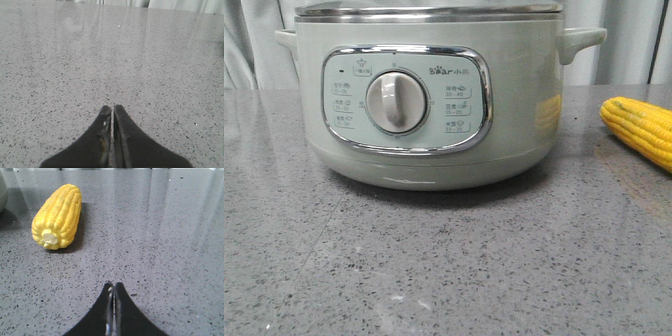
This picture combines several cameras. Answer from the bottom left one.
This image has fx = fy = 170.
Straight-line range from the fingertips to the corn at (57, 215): 5.0 inches.
